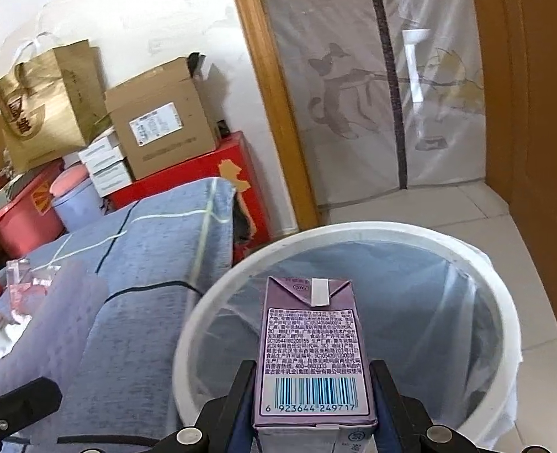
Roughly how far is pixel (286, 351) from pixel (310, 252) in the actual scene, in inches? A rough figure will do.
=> 8 inches
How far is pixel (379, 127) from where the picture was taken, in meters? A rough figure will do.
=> 1.26 meters
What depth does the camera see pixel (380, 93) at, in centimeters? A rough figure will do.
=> 118 centimeters
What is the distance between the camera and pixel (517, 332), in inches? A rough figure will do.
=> 6 inches
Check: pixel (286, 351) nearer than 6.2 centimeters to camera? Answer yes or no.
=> No
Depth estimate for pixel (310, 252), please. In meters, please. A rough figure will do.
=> 0.32 meters
